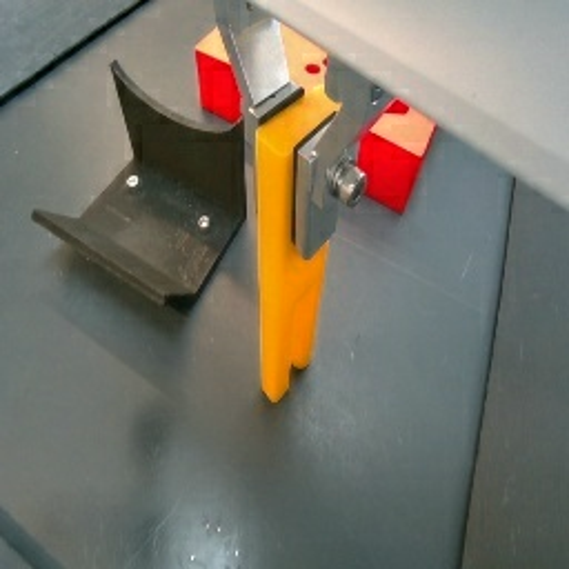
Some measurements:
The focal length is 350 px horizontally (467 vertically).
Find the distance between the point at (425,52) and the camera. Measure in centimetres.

6.7 cm

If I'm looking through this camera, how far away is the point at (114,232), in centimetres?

28.3 cm

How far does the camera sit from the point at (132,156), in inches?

13.3 in

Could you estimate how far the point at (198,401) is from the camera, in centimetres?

23.0 cm

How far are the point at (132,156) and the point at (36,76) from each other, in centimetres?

16.2 cm

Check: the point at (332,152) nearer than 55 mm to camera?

No

